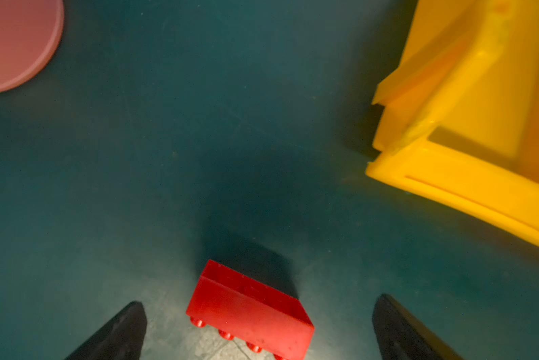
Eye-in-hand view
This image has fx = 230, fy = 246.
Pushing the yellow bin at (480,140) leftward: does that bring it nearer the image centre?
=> yes
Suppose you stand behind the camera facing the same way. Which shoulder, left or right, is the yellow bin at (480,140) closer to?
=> right
